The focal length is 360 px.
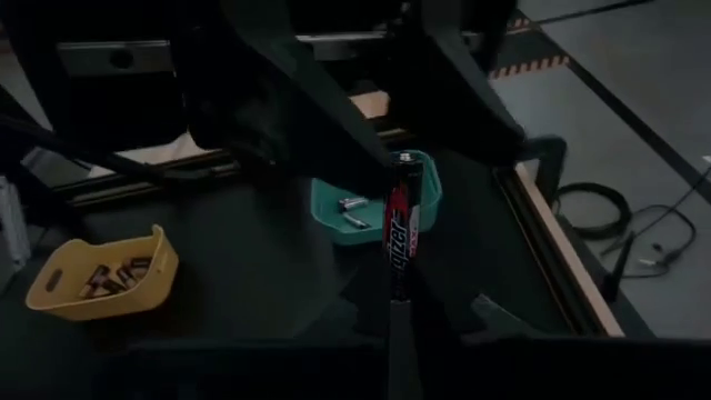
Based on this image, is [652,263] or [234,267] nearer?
[234,267]

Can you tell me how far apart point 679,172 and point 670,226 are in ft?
0.968

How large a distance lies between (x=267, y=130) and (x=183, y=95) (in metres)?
0.032

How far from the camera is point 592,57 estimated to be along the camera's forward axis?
207.0 centimetres

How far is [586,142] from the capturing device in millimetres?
1630

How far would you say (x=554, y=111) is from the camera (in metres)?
1.810

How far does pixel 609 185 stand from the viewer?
145.3 cm

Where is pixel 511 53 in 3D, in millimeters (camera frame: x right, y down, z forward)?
(954, -920, 2234)

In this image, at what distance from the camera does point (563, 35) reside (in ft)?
7.497

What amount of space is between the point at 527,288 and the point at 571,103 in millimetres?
1798

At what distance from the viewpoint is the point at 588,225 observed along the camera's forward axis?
1.338 meters

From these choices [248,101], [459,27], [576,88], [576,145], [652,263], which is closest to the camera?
[248,101]

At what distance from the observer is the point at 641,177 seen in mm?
1450

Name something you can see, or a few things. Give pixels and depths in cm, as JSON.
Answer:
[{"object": "black-and-red battery", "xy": [402, 217], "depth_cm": 9.4}]

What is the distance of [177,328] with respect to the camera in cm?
43.2

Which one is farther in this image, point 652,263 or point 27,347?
point 652,263

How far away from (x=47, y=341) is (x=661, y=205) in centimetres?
178.6

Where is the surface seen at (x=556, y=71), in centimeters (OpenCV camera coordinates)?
(112.2, -73.8, 203.5)
